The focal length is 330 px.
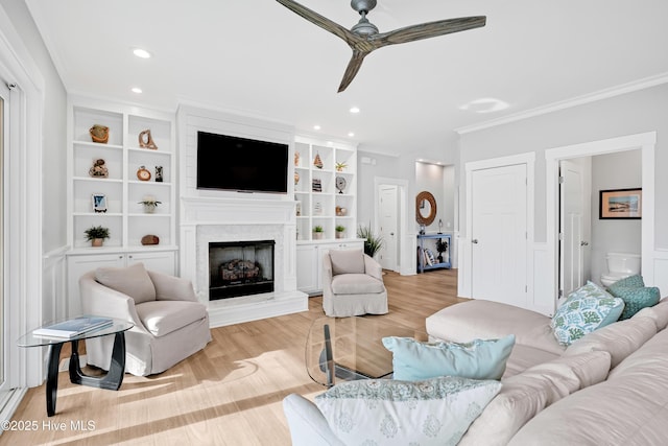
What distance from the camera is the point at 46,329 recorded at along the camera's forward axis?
2.04 m

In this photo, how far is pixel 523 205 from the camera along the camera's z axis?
14.1ft

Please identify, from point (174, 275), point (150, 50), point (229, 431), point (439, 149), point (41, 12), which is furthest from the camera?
point (439, 149)

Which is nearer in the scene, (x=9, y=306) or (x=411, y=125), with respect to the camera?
(x=9, y=306)

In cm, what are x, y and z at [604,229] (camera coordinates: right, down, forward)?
(404, 9, 490)

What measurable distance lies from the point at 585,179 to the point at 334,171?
3.70m

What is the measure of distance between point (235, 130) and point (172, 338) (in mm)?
2602

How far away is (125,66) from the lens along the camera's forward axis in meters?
2.99

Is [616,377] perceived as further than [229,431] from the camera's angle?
No

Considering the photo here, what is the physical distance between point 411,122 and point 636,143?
247 cm

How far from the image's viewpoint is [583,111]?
12.3ft

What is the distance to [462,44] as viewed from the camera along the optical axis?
257 centimetres

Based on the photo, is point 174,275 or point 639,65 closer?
point 639,65

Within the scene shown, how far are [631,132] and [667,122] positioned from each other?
0.87 ft

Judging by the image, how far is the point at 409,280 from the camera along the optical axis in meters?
6.53

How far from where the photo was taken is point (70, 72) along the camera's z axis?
315 cm

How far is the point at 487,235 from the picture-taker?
15.3 feet

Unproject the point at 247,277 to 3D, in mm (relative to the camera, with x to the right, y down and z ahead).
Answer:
(-1157, 729, 4414)

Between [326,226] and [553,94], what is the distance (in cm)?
366

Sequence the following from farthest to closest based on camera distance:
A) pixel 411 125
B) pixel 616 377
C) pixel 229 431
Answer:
pixel 411 125 → pixel 229 431 → pixel 616 377

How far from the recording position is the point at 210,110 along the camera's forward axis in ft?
13.0

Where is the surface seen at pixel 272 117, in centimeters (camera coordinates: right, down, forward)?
(-81, -141, 438)

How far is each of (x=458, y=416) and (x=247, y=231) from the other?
12.5 ft
